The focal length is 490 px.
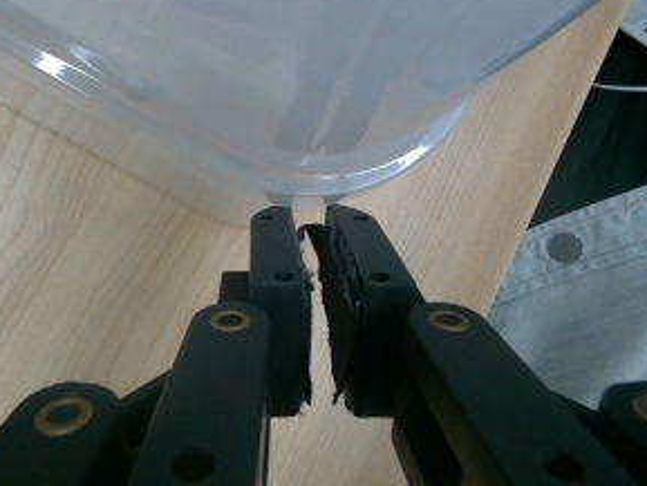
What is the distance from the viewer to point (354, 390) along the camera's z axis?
3.41 inches

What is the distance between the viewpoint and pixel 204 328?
0.243ft

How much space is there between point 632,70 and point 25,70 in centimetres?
28.6

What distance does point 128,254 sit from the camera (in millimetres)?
187

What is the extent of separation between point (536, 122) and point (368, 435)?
0.162 meters

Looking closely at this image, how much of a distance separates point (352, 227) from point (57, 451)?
0.071 metres

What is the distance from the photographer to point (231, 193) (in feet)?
0.650

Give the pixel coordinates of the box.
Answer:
(247,86)

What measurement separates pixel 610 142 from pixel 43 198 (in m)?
0.267

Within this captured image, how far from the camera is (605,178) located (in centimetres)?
25.5

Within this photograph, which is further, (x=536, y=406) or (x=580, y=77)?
(x=580, y=77)

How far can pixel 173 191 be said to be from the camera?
193 mm

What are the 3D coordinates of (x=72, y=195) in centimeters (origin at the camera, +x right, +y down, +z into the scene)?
(-9.9, -1.9, 18.3)

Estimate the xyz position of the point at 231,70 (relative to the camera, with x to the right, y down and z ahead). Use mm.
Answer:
(-38, -70, 196)

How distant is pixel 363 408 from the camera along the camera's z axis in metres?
0.088

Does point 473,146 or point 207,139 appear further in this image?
point 473,146

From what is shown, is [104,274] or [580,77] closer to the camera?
[104,274]

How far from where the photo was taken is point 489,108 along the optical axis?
0.232m
